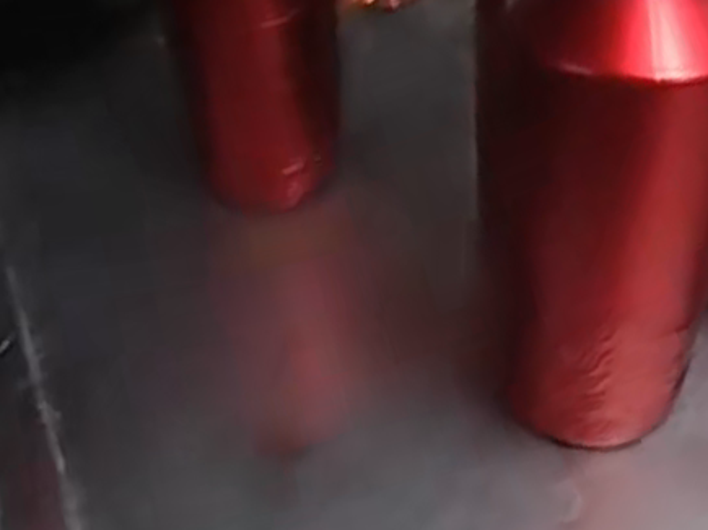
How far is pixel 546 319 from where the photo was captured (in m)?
0.40

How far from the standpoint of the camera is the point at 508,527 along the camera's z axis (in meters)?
0.40

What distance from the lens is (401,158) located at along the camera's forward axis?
20.51 inches

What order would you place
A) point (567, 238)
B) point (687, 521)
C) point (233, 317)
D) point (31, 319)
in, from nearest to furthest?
point (567, 238), point (687, 521), point (31, 319), point (233, 317)

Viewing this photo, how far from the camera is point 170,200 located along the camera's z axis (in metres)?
0.55

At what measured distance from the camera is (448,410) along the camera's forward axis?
0.44m

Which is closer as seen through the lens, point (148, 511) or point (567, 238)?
point (567, 238)

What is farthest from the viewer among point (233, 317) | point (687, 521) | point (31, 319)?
point (233, 317)

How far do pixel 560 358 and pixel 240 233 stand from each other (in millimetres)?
203

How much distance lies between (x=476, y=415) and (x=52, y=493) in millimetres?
167

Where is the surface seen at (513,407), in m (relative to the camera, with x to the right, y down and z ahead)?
(0.063, 0.057, 0.436)

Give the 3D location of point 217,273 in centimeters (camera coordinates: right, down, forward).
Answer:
(-7.0, 0.5, 55.3)

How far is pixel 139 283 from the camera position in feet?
1.66

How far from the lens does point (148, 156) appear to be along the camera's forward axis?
0.59m

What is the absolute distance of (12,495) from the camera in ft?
1.35

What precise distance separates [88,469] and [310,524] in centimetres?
9.9

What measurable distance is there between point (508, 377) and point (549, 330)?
0.135 feet

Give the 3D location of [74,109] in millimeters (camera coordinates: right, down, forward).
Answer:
(-167, -92, 639)

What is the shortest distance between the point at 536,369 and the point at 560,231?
70mm

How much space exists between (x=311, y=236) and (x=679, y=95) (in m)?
0.26

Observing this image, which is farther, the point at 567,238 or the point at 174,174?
the point at 174,174

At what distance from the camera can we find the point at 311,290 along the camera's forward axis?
21.72 inches

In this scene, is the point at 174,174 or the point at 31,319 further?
the point at 174,174
